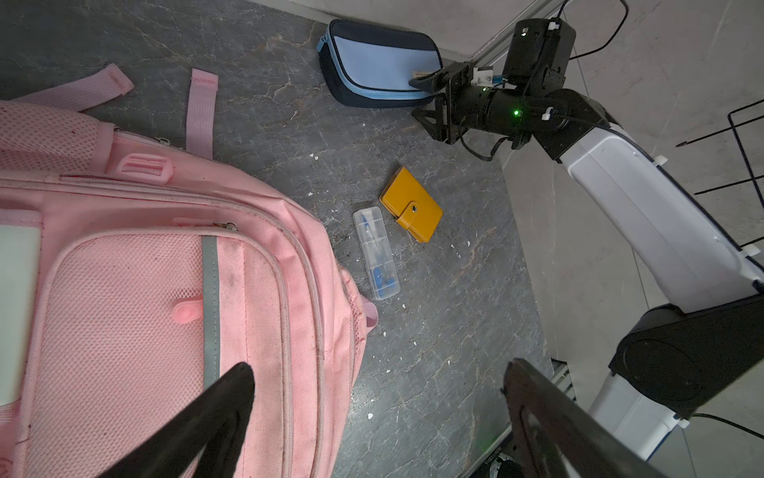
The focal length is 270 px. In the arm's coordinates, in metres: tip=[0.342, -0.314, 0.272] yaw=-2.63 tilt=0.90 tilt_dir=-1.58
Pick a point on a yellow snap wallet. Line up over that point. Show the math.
Yellow snap wallet: at (404, 198)
Where the gripper would land: (276, 340)
Error right in the image ≈ 0.197 m
Error up in the image ≈ 0.185 m
Image right, in the arm's axes = (cos(yaw), sin(yaw)) = (cos(-2.63), sin(-2.63)) = (-0.872, -0.490)
Image up, in the arm's axes = (-sin(yaw), cos(yaw)) = (0.490, -0.872)
Move = error right × image right + error up × image up = 0.197 × (-0.872, -0.490) + 0.185 × (0.490, -0.872) = (-0.081, -0.258) m
New position = tip + move = (0.342, -0.314) + (-0.081, -0.258) = (0.261, -0.572) m
Length of the move = √((-0.081)² + (-0.258)²) = 0.270 m
Lined up before the move (within 0.02 m)? 0.270 ≥ 0.02, so no
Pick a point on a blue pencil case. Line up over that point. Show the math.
Blue pencil case: at (370, 57)
Where the gripper would land: (276, 340)
Error right in the image ≈ 0.111 m
Error up in the image ≈ 0.375 m
Image right, in the arm's axes = (cos(yaw), sin(yaw)) = (cos(-2.63), sin(-2.63)) = (-0.872, -0.490)
Image up, in the arm's axes = (-sin(yaw), cos(yaw)) = (0.490, -0.872)
Move = error right × image right + error up × image up = 0.111 × (-0.872, -0.490) + 0.375 × (0.490, -0.872) = (0.087, -0.381) m
New position = tip + move = (0.342, -0.314) + (0.087, -0.381) = (0.429, -0.695) m
Length of the move = √(0.087² + (-0.381)²) = 0.391 m
Lined up before the move (within 0.02 m)? 0.391 ≥ 0.02, so no
